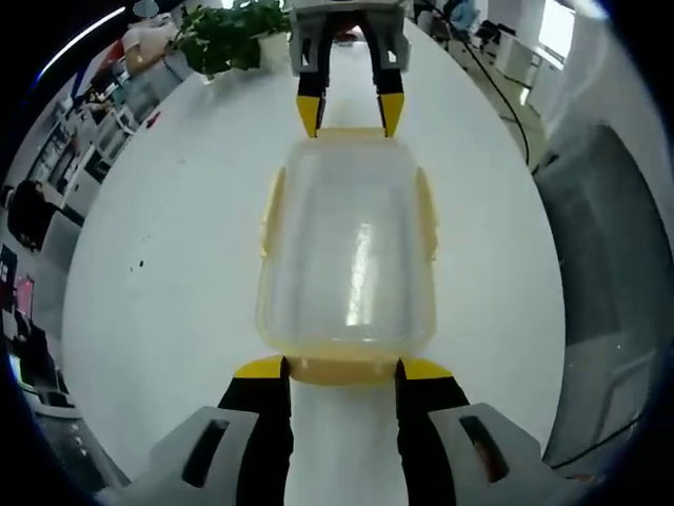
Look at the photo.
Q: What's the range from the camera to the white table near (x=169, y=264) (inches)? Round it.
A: 9 in
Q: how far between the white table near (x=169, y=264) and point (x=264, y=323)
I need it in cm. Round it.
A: 17 cm
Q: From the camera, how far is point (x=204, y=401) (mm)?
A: 169 mm
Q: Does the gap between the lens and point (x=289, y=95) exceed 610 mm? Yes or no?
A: No
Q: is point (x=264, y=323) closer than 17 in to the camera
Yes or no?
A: Yes
